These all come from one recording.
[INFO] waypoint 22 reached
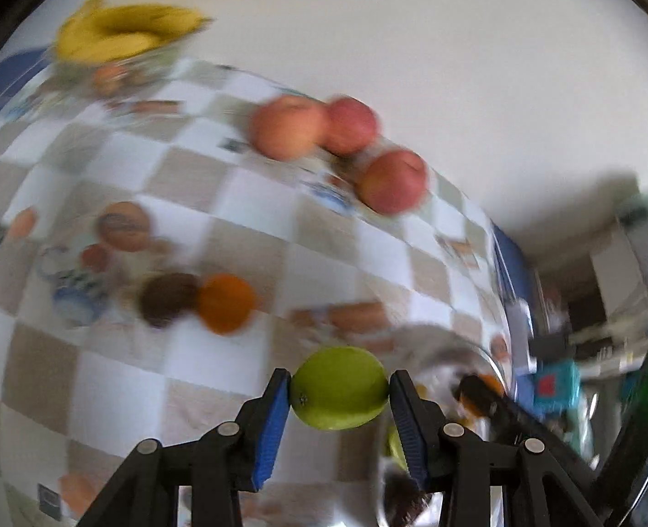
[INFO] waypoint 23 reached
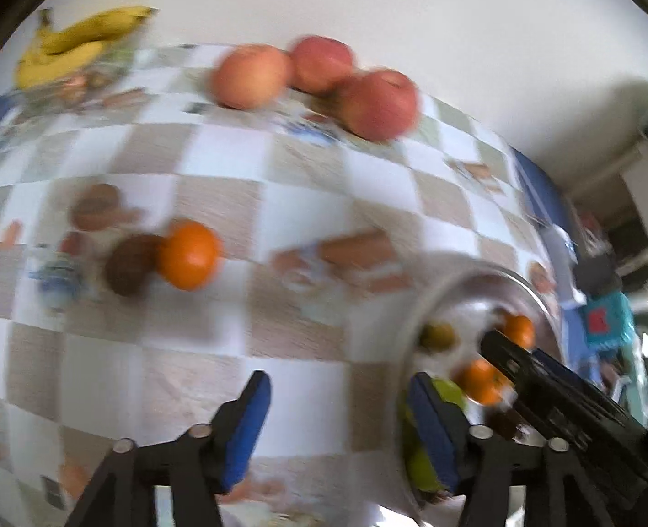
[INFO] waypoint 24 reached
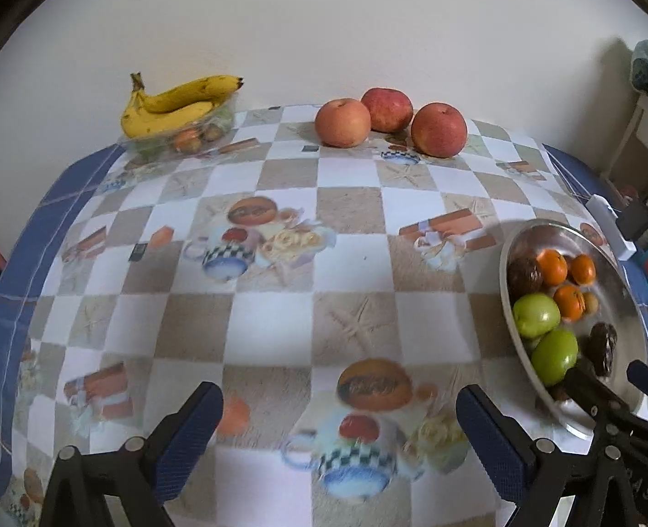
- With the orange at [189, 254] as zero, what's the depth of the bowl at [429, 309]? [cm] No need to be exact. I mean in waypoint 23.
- 3 cm
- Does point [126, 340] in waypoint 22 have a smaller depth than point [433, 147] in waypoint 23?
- Yes
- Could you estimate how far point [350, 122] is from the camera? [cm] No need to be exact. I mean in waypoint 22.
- 28 cm
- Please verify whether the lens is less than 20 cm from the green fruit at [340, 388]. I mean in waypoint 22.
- Yes
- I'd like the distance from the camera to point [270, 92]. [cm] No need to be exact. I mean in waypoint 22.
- 32 cm
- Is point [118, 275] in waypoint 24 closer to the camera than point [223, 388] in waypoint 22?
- No
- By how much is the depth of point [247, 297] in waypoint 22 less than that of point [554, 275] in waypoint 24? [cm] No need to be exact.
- 4 cm
